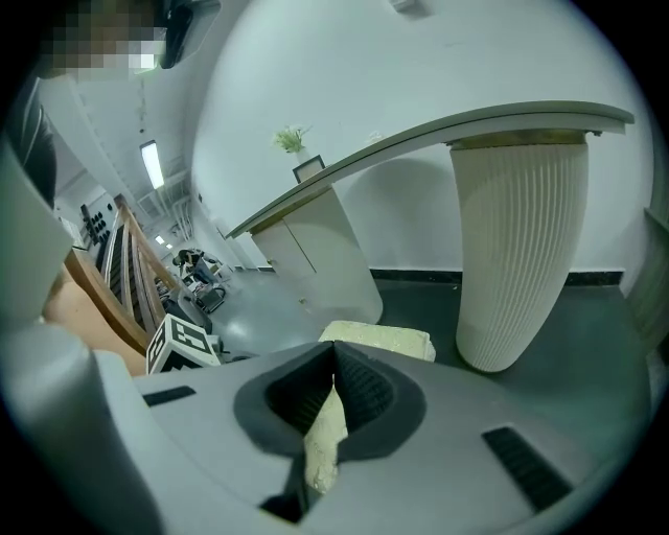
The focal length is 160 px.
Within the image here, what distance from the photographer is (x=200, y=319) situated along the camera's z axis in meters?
1.566

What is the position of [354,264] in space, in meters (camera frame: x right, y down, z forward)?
(0.082, -0.006, 0.652)

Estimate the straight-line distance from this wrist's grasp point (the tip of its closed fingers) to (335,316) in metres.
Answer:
0.617

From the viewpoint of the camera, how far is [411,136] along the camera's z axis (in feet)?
0.488

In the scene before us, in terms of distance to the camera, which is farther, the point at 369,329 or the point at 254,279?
the point at 254,279

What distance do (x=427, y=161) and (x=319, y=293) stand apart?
27.76 inches

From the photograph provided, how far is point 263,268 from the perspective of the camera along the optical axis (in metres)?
2.434

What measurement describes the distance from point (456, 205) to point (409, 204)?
8.46 inches

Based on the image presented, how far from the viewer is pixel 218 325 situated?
1706mm

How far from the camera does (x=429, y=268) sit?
32.96 inches

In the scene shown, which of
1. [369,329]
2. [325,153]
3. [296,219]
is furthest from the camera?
[325,153]

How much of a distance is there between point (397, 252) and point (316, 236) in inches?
22.68

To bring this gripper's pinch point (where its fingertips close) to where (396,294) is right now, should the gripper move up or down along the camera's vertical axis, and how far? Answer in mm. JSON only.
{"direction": "down", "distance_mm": 121}

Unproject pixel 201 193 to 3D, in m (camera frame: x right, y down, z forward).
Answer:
(-2.352, -1.274, 2.130)

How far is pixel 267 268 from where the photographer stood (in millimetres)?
2354

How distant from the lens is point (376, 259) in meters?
1.024

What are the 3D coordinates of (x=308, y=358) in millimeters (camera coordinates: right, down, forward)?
(-14, 50, 78)

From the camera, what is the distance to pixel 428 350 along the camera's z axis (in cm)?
27.1

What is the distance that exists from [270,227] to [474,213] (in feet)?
1.736

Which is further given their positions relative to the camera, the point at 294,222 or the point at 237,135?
the point at 237,135

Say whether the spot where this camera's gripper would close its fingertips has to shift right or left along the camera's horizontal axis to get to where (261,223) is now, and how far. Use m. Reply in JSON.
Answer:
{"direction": "left", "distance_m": 0.227}

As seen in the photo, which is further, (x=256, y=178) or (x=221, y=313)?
(x=221, y=313)

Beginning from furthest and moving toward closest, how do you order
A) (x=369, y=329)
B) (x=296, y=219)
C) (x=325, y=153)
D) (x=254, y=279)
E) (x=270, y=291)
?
(x=254, y=279) → (x=270, y=291) → (x=325, y=153) → (x=296, y=219) → (x=369, y=329)

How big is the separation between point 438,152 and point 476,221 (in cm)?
45.5

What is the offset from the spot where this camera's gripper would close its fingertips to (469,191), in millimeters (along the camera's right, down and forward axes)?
(254, -190, 115)

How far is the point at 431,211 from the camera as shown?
648mm

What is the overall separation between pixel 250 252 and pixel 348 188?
213.2 cm
